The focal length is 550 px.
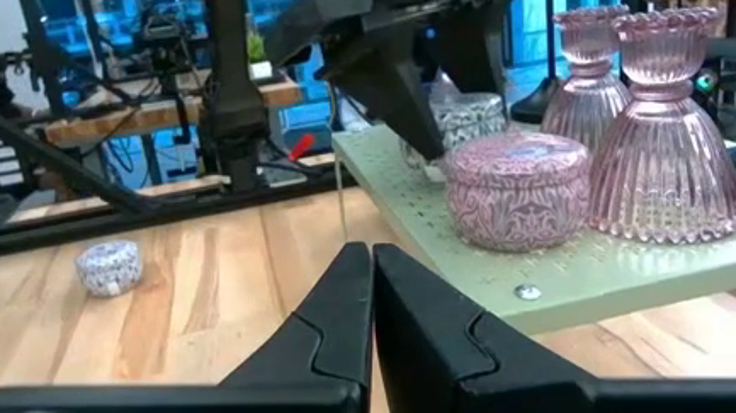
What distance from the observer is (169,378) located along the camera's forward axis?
40.9 cm

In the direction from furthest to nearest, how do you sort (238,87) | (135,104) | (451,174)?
(135,104)
(238,87)
(451,174)

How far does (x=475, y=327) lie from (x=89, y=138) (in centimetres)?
174.3

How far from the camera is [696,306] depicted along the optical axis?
0.431 metres

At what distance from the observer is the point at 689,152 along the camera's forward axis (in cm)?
23.9

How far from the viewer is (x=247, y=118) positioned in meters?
0.680

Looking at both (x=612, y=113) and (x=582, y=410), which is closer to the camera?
(x=582, y=410)

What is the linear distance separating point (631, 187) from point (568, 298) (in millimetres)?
68

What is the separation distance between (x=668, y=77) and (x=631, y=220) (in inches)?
2.45

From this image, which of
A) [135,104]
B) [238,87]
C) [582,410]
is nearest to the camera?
[582,410]

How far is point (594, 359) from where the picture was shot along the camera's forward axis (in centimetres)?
38.7

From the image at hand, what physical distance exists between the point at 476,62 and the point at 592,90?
0.069 m

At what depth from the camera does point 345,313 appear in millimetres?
75

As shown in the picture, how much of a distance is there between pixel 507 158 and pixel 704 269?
0.085m

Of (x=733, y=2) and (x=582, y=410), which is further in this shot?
(x=733, y=2)

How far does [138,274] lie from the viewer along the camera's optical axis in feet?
1.810

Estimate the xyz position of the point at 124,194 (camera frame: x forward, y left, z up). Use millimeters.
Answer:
(699, 319, 15)

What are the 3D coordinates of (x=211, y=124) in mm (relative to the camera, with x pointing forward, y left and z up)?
(674, 196, 102)

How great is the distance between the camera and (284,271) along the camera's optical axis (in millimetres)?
551

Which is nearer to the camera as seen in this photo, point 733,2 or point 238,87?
point 238,87

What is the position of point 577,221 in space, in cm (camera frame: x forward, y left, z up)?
(24.8, -9.1, -0.6)

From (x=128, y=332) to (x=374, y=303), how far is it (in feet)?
1.462

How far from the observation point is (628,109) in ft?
0.838
